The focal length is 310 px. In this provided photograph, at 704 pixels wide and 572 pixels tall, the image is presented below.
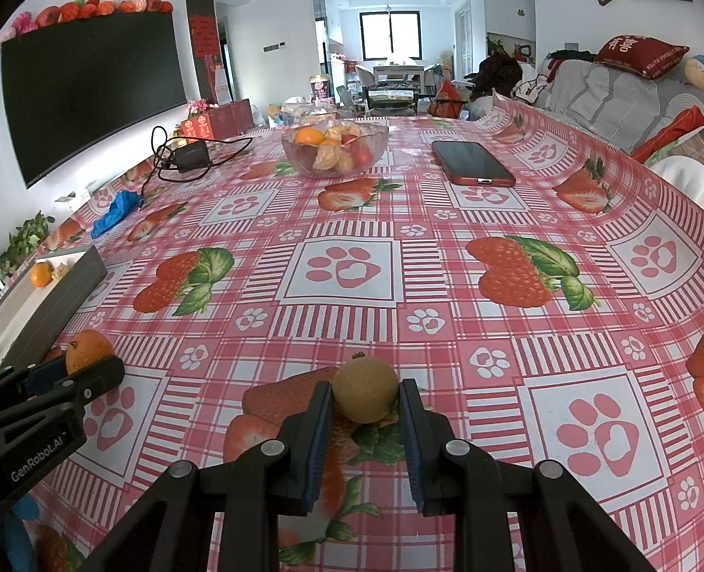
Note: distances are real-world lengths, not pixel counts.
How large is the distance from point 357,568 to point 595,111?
7.170 feet

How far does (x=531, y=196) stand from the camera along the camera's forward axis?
27.1 centimetres

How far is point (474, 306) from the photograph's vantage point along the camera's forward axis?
16.3 cm

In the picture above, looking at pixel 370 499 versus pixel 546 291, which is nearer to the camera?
pixel 370 499

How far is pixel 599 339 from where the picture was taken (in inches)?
5.12

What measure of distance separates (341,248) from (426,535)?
0.596ft

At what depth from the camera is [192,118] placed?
2050mm

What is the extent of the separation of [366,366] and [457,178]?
255 millimetres

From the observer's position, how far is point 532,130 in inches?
15.19

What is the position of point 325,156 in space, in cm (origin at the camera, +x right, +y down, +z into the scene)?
(-2.9, -13.7, 30.7)

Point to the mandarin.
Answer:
[88,350]

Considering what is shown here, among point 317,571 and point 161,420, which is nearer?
point 317,571

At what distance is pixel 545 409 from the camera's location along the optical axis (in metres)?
0.109

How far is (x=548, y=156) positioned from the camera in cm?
33.2

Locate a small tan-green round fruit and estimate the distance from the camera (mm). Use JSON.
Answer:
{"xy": [364, 391], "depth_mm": 107}

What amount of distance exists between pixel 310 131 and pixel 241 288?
243 millimetres

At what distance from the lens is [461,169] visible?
0.309 m

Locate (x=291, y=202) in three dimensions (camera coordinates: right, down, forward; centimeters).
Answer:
(-6.0, -8.3, 29.5)

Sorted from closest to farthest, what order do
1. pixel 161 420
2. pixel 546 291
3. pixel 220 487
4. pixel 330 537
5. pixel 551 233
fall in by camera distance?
pixel 220 487 → pixel 330 537 → pixel 161 420 → pixel 546 291 → pixel 551 233
